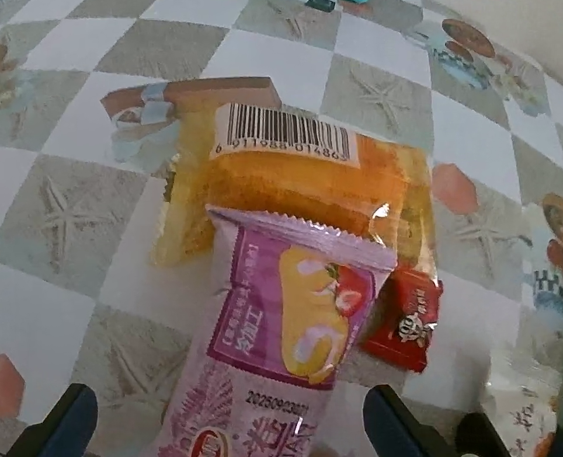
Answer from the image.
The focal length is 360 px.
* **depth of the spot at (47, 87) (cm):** 17.1
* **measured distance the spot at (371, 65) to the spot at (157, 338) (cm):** 19.9
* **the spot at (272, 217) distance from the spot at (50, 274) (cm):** 10.1
